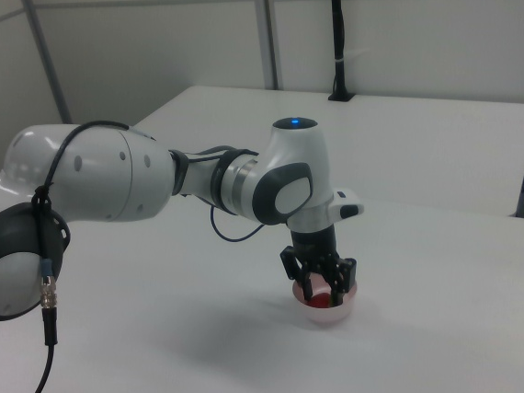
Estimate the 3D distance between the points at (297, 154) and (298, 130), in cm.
3.5
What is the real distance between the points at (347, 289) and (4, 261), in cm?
59.8
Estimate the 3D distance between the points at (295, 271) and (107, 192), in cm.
49.7
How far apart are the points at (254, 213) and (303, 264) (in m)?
0.212
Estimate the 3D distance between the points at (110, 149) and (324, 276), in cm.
48.3
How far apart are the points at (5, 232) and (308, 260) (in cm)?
56.1
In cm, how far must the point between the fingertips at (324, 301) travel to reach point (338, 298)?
4.3
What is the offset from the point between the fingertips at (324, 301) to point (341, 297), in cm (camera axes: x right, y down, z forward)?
2.7, -1.2, -3.6
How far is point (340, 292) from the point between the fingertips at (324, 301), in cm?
5.8
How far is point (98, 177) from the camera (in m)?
0.595
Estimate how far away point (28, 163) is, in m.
0.565
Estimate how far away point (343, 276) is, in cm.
94.6
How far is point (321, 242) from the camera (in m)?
0.918
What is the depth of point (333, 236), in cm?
93.5
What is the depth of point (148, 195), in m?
0.638
